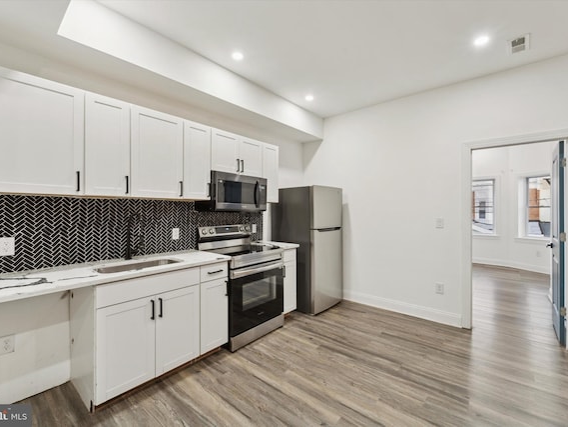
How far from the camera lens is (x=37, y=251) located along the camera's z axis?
2.06 meters

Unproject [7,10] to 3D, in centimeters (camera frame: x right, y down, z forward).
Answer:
(-167, -122, 165)

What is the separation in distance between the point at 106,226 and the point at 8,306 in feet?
2.69

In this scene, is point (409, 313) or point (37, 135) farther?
point (409, 313)

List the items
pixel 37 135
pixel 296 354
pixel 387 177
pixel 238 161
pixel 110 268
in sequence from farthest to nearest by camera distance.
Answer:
1. pixel 387 177
2. pixel 238 161
3. pixel 296 354
4. pixel 110 268
5. pixel 37 135

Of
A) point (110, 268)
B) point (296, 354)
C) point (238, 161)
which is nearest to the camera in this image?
point (110, 268)

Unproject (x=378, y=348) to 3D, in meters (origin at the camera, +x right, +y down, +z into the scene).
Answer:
(0.95, 1.35, 2.79)

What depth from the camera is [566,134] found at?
2706 mm

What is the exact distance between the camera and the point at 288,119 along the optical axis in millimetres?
3805

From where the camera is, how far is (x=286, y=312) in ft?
11.5

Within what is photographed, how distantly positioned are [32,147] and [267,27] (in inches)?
77.3

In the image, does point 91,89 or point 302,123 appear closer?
point 91,89

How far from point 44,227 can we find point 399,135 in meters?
3.96

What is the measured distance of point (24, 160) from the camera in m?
1.78

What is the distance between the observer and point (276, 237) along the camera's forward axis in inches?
160

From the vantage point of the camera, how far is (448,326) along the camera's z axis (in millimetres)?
3308

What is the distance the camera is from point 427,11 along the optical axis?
2147mm

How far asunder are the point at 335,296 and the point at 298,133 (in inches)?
97.7

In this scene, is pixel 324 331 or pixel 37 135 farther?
pixel 324 331

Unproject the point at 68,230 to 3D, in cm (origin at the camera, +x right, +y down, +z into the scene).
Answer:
(-173, 14, 220)

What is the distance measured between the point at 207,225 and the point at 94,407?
1.85 meters

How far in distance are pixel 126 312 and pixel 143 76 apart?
6.48 ft

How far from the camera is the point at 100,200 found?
2381 millimetres
